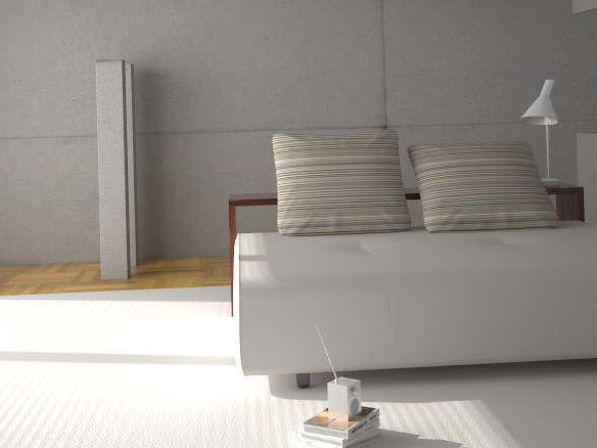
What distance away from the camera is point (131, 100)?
7490 mm

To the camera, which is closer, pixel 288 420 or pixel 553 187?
pixel 288 420

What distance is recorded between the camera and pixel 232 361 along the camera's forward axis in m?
4.70

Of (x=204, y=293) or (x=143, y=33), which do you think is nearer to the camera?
(x=204, y=293)

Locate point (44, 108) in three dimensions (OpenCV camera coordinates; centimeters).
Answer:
(-220, -99, 780)

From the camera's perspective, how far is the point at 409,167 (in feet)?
26.5

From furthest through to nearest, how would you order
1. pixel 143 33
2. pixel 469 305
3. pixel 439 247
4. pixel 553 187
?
pixel 143 33
pixel 553 187
pixel 439 247
pixel 469 305

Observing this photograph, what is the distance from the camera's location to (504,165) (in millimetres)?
5477

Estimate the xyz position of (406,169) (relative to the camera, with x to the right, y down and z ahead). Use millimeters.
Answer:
(964, -489, 8076)

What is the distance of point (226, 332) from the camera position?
17.4ft

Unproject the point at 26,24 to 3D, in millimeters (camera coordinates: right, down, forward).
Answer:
(-2363, -1723, 7697)

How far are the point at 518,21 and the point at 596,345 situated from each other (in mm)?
4507

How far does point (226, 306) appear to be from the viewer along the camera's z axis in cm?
600

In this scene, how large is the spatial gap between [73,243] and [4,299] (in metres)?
1.54

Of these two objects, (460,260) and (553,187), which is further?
(553,187)

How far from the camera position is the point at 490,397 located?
401cm

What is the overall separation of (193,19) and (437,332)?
456 cm

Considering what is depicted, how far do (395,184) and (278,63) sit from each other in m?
2.81

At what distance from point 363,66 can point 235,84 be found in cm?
115

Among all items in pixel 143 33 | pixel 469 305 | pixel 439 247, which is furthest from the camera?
pixel 143 33

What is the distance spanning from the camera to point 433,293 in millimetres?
4117

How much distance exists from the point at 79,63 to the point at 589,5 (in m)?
4.27

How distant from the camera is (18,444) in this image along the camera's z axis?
364 cm
